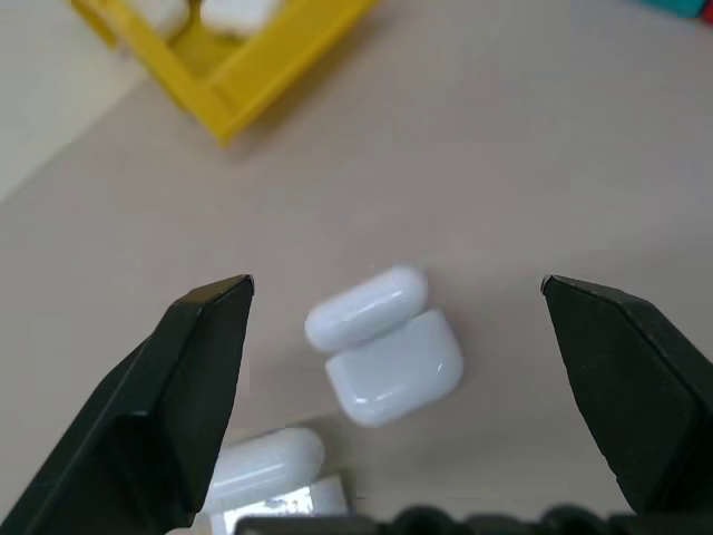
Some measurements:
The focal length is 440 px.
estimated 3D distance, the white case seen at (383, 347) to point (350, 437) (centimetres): 4
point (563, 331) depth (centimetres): 9
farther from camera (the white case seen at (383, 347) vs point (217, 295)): white case seen at (383, 347)
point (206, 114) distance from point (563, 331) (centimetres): 16
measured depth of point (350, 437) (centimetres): 16
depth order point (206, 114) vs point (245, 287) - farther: point (206, 114)
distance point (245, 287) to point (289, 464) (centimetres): 7
